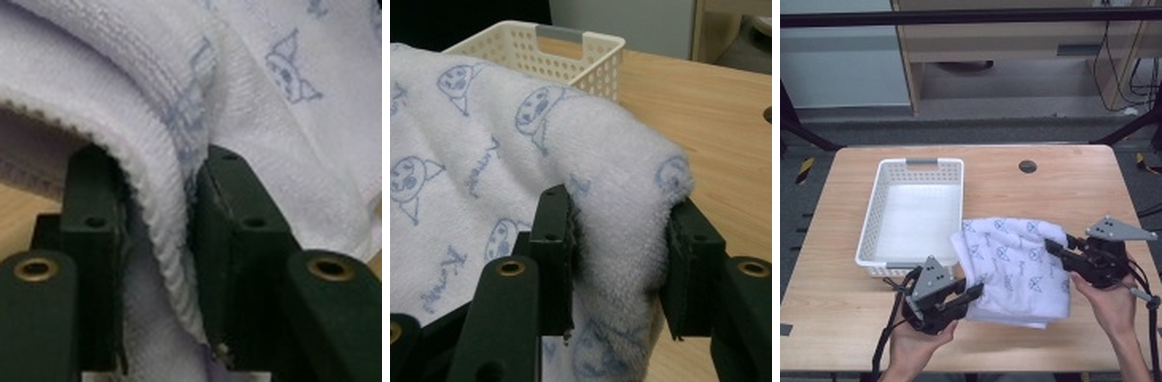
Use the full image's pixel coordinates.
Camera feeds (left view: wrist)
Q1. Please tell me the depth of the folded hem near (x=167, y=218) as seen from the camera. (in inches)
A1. 3.5 in.

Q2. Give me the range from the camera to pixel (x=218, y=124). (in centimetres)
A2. Estimated at 11.6 cm.

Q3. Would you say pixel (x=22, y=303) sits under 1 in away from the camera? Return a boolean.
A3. False

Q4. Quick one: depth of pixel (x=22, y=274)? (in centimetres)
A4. Depth: 6.6 cm.

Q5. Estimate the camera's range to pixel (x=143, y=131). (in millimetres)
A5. Estimated at 88 mm.

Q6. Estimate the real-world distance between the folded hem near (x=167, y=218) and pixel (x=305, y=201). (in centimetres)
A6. Around 5.1 cm.

